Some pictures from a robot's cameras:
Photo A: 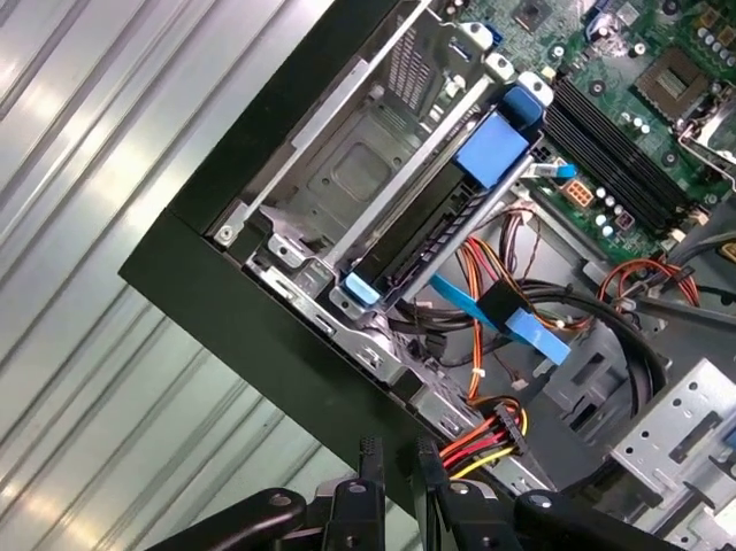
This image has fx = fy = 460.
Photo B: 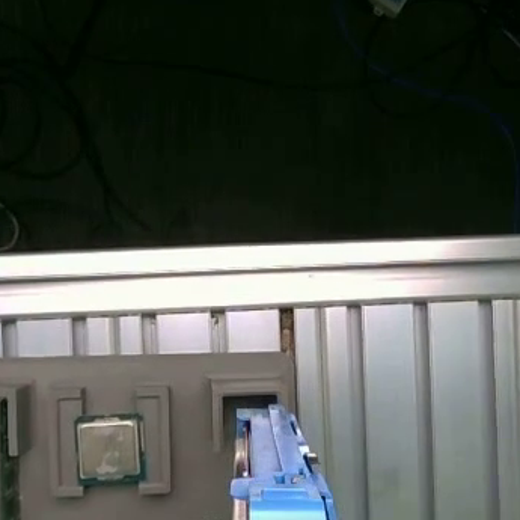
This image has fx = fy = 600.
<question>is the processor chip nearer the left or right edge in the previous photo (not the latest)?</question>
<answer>Right.</answer>
